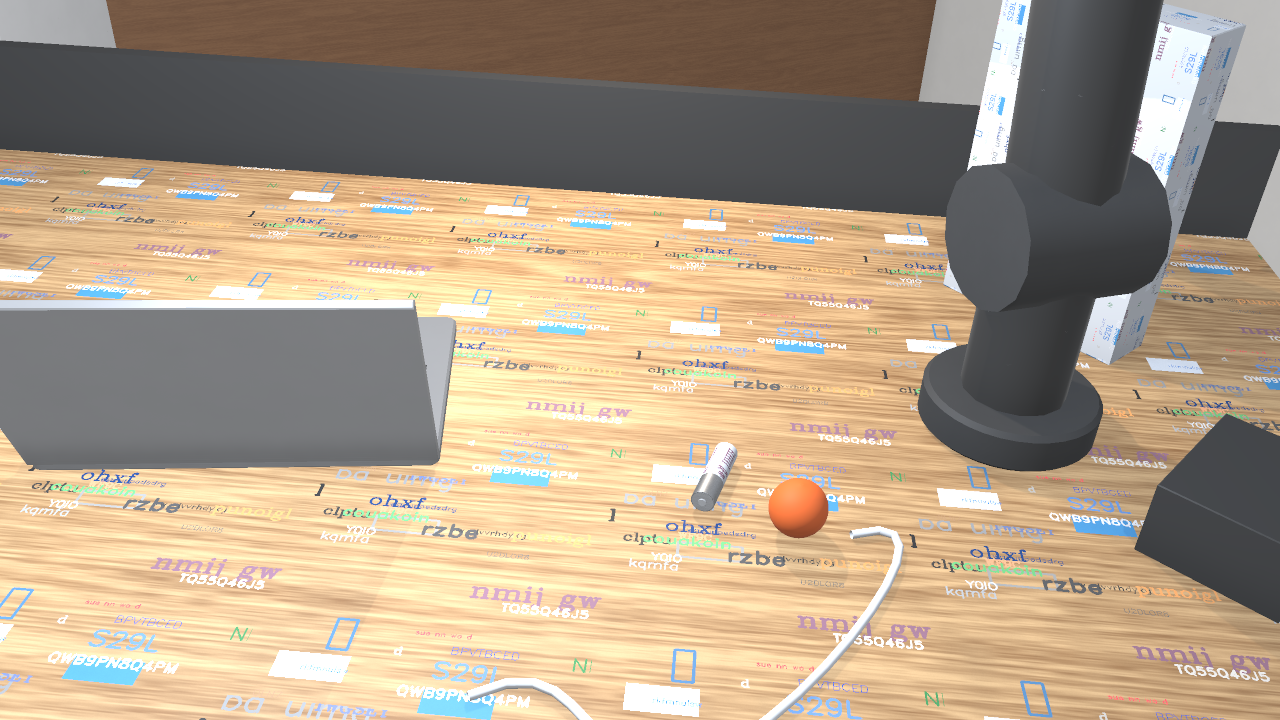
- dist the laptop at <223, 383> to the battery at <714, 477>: 35.3 centimetres.
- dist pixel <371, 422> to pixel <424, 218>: 45.5 centimetres.
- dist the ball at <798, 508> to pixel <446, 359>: 34.8 centimetres.
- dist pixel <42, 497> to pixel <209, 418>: 14.3 centimetres.
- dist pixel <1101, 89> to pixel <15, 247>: 101.1 centimetres.
